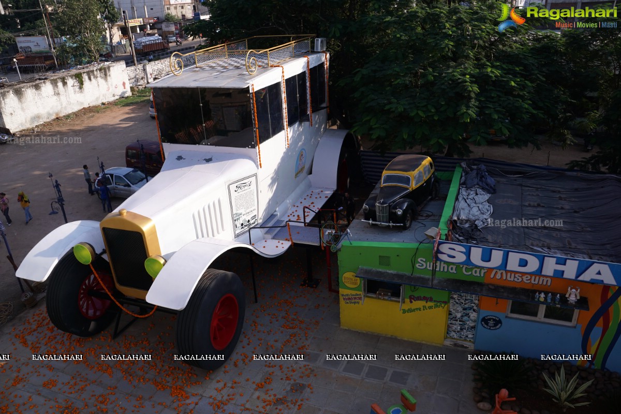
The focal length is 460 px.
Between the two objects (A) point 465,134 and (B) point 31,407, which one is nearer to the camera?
(B) point 31,407

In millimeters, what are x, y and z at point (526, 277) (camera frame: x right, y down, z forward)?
(3675, 1204, 7820)

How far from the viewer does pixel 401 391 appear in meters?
7.27

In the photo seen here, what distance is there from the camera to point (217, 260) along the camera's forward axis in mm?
11633

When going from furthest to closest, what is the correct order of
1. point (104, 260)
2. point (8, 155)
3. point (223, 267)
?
point (8, 155), point (223, 267), point (104, 260)

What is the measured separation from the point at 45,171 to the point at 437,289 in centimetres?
1815

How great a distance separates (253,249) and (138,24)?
5544cm

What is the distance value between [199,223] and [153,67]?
30.6 meters

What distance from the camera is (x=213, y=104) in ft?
31.8

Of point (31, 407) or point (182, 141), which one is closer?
point (31, 407)

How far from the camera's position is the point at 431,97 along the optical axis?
11.9 metres

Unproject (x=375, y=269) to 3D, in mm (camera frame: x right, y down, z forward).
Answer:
(1262, 1202, 8844)

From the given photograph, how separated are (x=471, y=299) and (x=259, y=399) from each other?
4256 millimetres

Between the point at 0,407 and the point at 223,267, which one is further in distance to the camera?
the point at 223,267

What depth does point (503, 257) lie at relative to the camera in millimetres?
7625

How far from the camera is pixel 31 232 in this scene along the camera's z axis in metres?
14.7

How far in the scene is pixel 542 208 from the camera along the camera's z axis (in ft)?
31.3

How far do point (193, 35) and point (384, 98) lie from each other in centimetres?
881

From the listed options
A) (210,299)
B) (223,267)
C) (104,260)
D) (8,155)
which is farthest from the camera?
(8,155)

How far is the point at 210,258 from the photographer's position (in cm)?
798

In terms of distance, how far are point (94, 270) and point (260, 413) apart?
13.6 feet

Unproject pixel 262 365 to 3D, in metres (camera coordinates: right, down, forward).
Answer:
(-0.94, 3.08, 8.92)

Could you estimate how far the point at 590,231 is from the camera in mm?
8531
